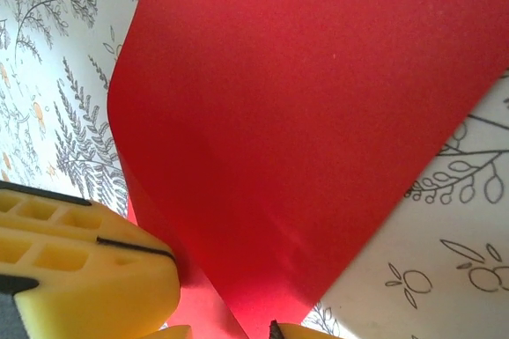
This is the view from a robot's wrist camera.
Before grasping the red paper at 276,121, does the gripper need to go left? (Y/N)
N
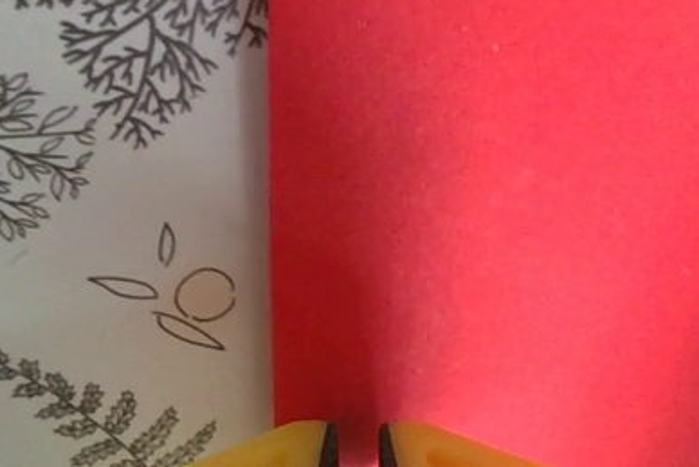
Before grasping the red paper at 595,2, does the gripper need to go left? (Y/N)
N
